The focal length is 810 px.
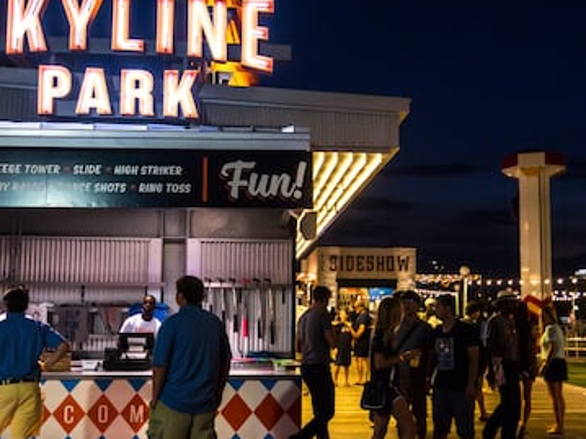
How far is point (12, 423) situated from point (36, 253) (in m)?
6.06

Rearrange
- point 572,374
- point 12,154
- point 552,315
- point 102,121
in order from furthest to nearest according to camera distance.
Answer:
1. point 572,374
2. point 102,121
3. point 552,315
4. point 12,154

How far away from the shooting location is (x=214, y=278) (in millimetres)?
11736

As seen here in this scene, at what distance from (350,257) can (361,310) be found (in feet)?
84.2

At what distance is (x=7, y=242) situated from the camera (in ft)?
38.5

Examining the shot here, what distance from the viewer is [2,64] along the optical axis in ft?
51.8

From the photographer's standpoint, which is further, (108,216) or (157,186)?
(108,216)

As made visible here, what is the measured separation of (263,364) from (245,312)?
2.33 m

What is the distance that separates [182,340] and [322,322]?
256 centimetres

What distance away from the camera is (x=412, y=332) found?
668 cm

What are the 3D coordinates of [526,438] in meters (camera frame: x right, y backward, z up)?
(2.78, -9.53, -2.60)

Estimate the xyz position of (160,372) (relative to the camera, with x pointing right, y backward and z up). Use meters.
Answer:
(-0.92, -5.67, -1.07)

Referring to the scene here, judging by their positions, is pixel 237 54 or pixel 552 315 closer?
pixel 552 315

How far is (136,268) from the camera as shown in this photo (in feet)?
38.8

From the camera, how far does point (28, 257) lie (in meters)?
11.8

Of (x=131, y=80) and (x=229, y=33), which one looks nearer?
(x=131, y=80)

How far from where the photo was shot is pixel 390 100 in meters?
11.7

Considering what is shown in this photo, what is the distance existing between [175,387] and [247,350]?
5.87 meters

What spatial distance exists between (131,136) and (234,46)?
5.77 m

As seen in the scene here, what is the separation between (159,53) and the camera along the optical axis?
42.2 feet

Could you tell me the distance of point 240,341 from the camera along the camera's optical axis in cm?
1157

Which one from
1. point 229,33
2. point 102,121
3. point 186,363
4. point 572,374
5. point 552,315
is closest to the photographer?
point 186,363

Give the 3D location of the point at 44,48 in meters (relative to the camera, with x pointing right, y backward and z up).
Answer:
(-3.80, -12.56, 2.63)
